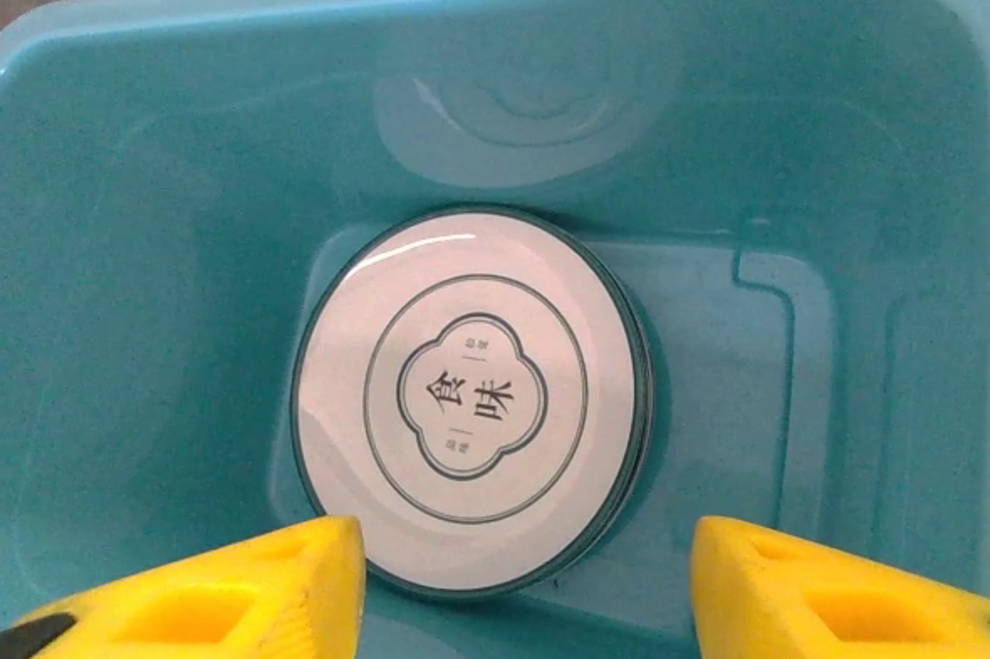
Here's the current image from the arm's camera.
Determine if the teal bin seen at (791, 118) is positioned left of the end effector.
A) No
B) Yes
A
Determine if the white plate seen at (470, 394) is positioned left of the end effector.
A) Yes
B) No
A
Estimate the camera's range to the teal bin seen at (791, 118).
A) 10 cm
B) 36 cm
C) 19 cm
C
What distance along the pointing axis separates the jaws from the white plate seen at (470, 394)?
A) 19 cm
B) 5 cm
C) 3 cm
D) 10 cm
A
For alignment with the teal bin seen at (791, 118), how much vertical motion in the tool frame does the gripper need?
A) down 4 cm
B) up 4 cm
B
